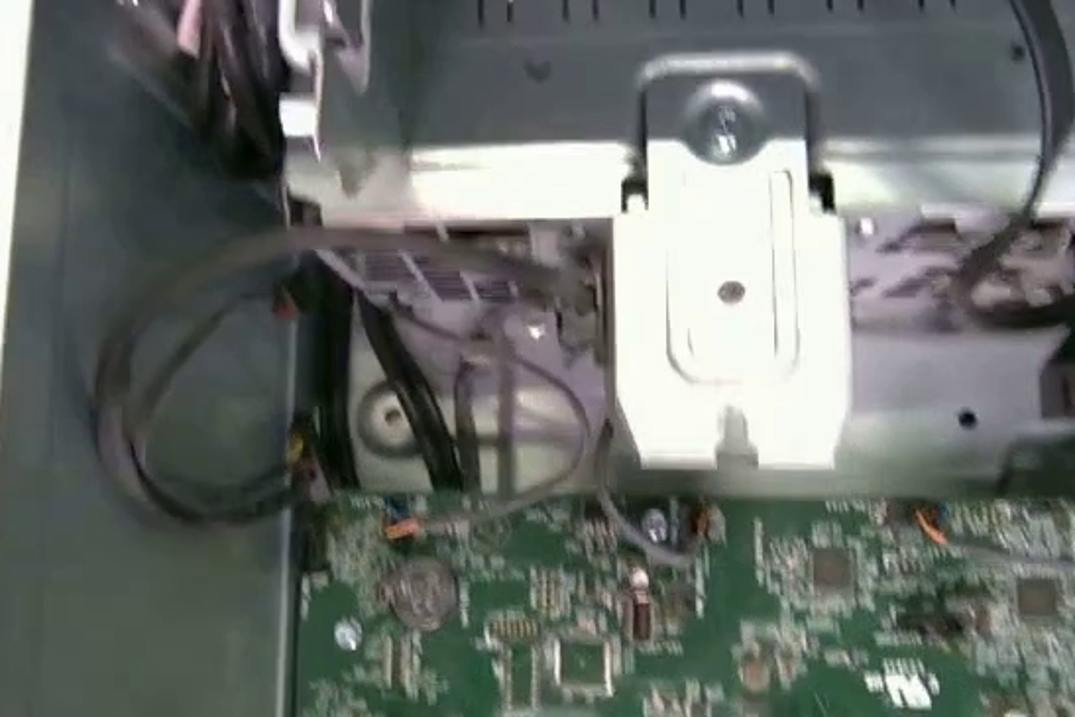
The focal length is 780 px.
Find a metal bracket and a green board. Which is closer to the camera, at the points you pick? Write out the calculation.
Metal bracket: pixel (730, 262), depth ≈ 16.1 cm
Green board: pixel (820, 635), depth ≈ 22.9 cm
Comparison: 16.1 < 22.9
Answer: metal bracket
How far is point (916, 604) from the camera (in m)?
0.227
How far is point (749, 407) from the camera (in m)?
0.158
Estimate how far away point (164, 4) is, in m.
0.160
